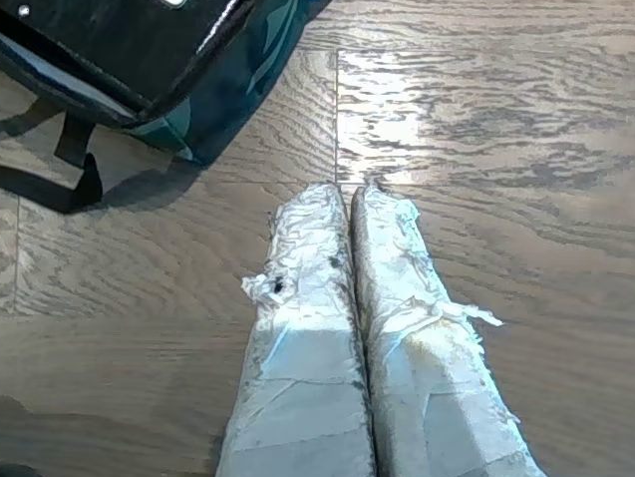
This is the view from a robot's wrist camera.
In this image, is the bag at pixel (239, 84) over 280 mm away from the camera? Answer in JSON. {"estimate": true}
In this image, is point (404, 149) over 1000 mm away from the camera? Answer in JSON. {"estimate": false}
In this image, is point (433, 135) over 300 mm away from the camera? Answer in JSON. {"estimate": true}
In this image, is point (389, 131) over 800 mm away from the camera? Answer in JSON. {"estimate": false}
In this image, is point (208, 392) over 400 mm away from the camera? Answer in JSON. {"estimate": true}
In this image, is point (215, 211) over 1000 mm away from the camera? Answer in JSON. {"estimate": false}
